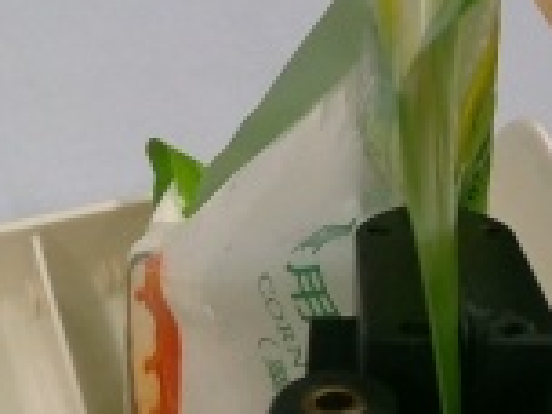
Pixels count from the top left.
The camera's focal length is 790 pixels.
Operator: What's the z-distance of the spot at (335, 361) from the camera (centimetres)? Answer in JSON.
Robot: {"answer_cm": 8.6}
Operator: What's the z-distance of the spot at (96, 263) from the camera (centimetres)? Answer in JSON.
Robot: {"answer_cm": 27.6}
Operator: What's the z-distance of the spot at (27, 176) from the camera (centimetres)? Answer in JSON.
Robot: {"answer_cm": 32.1}
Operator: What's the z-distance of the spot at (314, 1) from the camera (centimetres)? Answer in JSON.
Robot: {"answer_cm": 40.6}
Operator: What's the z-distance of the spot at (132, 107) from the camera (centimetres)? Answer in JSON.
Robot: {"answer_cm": 34.9}
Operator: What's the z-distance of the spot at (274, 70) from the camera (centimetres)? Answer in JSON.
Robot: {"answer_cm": 37.9}
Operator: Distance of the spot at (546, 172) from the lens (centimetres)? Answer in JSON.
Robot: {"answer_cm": 27.6}
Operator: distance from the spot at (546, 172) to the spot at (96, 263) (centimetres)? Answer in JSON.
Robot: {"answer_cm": 16.1}
